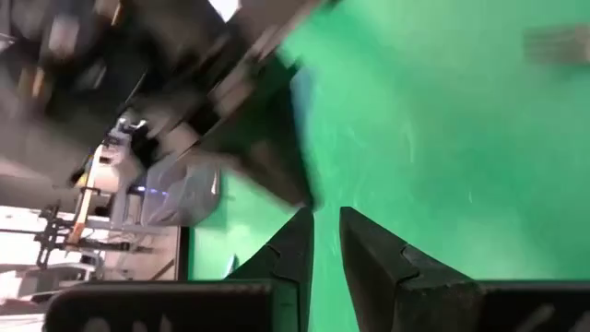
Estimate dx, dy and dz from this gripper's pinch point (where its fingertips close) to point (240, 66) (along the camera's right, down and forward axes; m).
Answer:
(-0.034, -0.062, 0.016)

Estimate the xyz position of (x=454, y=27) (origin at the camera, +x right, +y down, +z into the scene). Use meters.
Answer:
(0.117, -0.106, 0.220)

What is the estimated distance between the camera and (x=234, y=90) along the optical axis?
0.13 meters

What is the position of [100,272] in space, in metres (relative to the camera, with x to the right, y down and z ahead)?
(-2.589, 1.353, 3.867)

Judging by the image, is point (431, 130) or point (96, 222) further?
point (96, 222)

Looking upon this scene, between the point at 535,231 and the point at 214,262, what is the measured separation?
0.39 m

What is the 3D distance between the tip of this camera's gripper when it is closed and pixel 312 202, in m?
0.05

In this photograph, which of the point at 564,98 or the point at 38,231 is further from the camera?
the point at 38,231

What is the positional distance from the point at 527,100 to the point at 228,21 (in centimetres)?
17.2

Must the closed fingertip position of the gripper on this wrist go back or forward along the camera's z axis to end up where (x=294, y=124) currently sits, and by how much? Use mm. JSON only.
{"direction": "forward", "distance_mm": 42}

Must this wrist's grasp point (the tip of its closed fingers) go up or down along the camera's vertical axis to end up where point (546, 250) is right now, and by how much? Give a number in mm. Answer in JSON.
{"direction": "down", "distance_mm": 22}

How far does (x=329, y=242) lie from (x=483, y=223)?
0.421 ft

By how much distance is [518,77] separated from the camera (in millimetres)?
179

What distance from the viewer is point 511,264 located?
0.16 metres

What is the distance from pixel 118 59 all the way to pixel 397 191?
19.2cm

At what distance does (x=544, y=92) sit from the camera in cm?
16.7

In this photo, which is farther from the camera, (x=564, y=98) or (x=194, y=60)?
(x=564, y=98)

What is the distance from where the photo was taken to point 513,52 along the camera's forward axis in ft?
0.60

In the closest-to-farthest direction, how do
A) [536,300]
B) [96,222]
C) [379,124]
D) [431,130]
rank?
[536,300], [431,130], [379,124], [96,222]

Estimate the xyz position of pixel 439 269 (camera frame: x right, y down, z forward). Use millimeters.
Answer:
(30, 21, 62)

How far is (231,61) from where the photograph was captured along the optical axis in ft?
0.41

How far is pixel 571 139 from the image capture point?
153mm

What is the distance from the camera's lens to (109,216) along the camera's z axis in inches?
128.85

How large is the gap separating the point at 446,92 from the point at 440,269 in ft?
0.61

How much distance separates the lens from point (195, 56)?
0.398ft

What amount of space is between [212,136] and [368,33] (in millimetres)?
222

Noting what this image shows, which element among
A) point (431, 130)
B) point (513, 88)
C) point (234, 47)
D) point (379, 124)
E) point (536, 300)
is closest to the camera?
point (536, 300)
